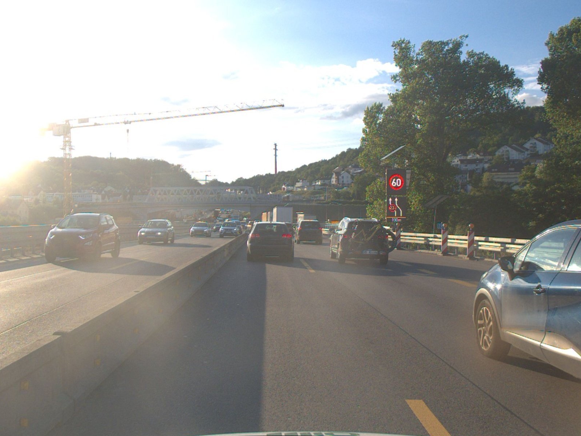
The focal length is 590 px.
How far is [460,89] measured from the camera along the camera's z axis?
213 ft

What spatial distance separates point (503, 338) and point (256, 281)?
8.44 meters

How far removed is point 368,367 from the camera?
244 inches

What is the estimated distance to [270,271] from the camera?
684 inches

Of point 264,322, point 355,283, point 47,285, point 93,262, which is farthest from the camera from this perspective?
point 93,262

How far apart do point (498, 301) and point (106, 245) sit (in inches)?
666

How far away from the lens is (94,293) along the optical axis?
1161 cm

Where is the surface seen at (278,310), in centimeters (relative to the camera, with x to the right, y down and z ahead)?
(-20, 150, 997)

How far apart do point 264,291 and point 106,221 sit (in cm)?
1091

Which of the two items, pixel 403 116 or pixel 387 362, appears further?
pixel 403 116

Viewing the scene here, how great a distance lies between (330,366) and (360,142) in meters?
73.6

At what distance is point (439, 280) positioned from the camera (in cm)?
1553

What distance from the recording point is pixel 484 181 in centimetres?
6756

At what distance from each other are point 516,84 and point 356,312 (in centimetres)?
7233

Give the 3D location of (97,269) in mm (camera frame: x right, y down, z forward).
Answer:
(-5671, 1442, 17124)

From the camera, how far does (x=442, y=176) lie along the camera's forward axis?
7096 centimetres

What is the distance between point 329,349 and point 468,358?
1580mm

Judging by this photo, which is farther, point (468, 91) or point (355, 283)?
point (468, 91)

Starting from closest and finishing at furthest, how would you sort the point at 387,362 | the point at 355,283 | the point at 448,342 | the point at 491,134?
the point at 387,362 → the point at 448,342 → the point at 355,283 → the point at 491,134

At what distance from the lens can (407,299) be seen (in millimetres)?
11497

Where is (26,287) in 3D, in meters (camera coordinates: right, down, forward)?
(-5.69, 1.42, 12.56)

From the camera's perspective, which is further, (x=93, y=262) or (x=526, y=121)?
(x=526, y=121)

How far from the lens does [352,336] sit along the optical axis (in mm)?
7803
